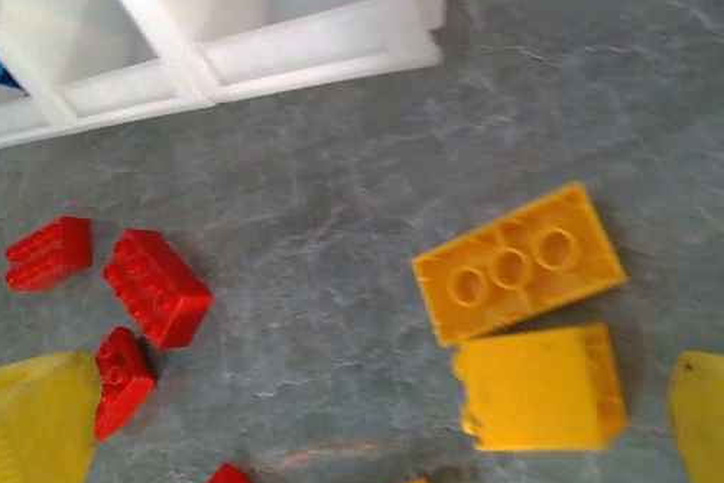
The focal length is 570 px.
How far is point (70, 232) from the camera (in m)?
0.35
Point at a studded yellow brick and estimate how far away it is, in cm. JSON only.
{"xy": [520, 263], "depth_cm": 18.5}
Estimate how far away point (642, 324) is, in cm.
17.8
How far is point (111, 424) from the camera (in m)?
0.30
